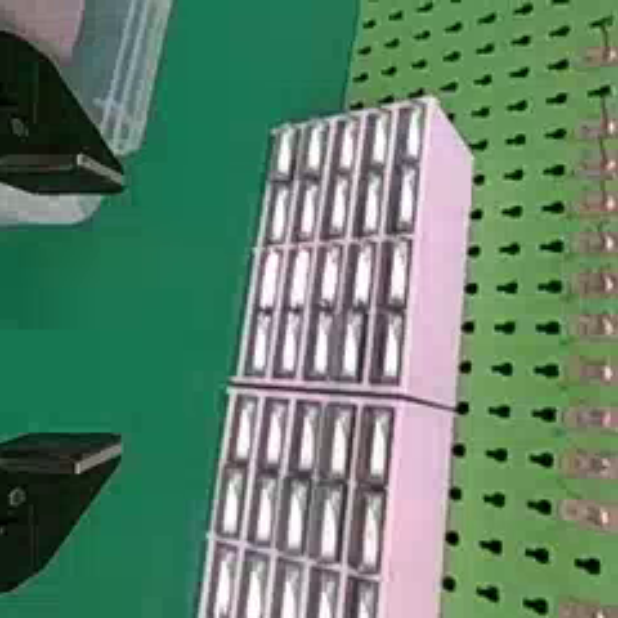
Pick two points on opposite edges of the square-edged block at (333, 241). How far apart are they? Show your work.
Real span ≈ 25.2 cm
Edge pixels: (259, 234), (464, 254)
Apparent span = √((464 − 259)² + (254 − 234)²) = 206 px
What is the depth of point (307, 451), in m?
0.570
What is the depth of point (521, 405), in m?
0.639
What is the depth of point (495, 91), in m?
0.755
